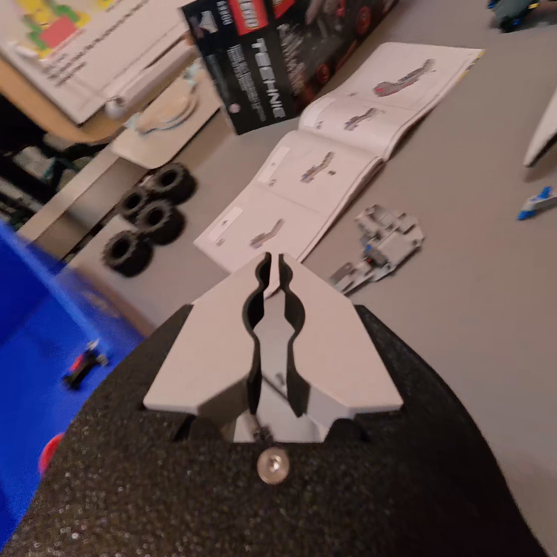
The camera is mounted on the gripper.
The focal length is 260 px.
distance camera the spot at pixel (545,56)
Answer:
0.287 m.
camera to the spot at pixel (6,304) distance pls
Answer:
0.323 m.
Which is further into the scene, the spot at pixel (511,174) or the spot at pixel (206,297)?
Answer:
The spot at pixel (511,174).
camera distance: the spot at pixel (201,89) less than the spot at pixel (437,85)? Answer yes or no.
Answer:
No.
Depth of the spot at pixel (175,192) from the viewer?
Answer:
0.343 m.
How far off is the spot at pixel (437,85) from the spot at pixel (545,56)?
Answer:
0.101 m.
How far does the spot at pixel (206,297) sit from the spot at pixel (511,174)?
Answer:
0.291 m.
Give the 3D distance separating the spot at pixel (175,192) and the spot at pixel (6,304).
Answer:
0.249 m.
